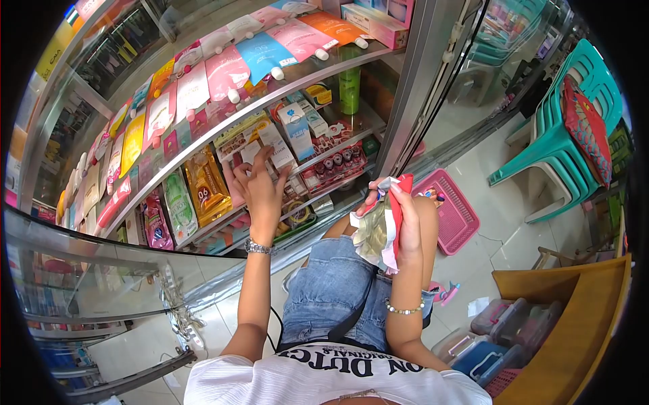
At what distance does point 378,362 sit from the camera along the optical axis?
212 millimetres

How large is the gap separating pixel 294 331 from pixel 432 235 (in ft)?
1.111

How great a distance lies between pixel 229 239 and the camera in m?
0.572

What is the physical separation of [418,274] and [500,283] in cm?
78.5

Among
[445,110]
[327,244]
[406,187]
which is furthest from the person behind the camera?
[445,110]

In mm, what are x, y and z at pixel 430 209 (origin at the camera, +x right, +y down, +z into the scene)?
(203, 7, 362)

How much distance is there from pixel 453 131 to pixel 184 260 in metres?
1.423

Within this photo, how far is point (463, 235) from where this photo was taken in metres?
0.703

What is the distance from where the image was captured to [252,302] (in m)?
0.329

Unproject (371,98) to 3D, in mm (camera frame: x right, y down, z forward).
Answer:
(114, -259, 446)

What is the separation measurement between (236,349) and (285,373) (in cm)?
11.5

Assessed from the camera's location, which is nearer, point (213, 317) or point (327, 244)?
point (327, 244)

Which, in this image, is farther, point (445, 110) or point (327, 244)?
point (445, 110)

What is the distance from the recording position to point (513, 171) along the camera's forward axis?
1.923 feet

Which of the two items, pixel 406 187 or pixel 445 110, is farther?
pixel 445 110

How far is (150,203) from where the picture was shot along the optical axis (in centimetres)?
39.1

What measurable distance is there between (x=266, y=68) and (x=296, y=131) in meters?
0.123

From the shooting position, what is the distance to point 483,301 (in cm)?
66.1

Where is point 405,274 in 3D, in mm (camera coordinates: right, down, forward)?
(125, 107, 290)

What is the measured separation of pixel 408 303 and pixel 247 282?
0.281 metres

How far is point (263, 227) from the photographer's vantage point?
1.087 feet

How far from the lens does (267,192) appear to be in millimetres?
322

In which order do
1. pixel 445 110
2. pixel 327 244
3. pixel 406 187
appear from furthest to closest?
pixel 445 110 > pixel 327 244 > pixel 406 187
